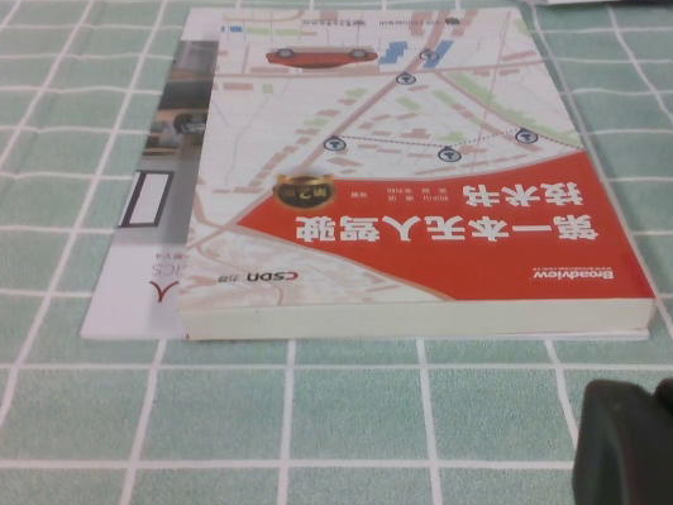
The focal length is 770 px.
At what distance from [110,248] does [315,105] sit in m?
0.131

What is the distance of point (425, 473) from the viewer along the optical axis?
25.3 centimetres

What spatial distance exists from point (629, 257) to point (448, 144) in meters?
0.108

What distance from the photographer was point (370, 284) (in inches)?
11.69

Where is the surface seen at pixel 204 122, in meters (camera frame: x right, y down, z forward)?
(-0.070, -0.069, 0.415)

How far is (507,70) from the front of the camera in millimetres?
422

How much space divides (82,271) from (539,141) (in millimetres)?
218

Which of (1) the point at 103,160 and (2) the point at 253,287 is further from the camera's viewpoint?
(1) the point at 103,160

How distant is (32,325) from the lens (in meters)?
0.319

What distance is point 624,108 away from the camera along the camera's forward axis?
1.365 ft

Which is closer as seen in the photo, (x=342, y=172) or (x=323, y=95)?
(x=342, y=172)

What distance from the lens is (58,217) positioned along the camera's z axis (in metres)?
0.373

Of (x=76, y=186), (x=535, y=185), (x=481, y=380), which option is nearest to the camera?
(x=481, y=380)

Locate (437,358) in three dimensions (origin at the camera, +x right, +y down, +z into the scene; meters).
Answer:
(0.038, 0.041, 0.291)

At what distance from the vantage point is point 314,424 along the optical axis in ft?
0.891

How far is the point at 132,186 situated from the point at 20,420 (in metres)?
0.137

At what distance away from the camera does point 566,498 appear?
0.794 feet

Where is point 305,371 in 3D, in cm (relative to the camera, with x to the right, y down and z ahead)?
(-1.2, 4.5, 29.0)

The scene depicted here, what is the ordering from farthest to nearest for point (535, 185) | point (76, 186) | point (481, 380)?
point (76, 186) > point (535, 185) > point (481, 380)

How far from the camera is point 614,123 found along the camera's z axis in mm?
406

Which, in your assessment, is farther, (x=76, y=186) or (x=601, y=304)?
(x=76, y=186)

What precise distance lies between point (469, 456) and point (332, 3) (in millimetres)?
369

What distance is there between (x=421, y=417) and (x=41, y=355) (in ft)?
0.497
